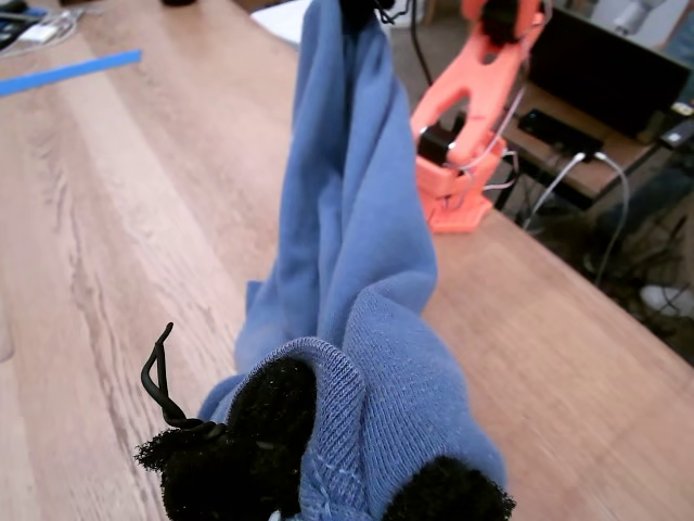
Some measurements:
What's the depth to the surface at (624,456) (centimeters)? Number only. 31.4
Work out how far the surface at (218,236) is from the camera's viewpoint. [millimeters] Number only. 419
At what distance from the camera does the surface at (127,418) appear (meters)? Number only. 0.303
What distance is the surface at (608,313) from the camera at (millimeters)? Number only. 400
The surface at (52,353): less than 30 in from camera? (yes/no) Yes.
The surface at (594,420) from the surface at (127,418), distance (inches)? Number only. 15.5
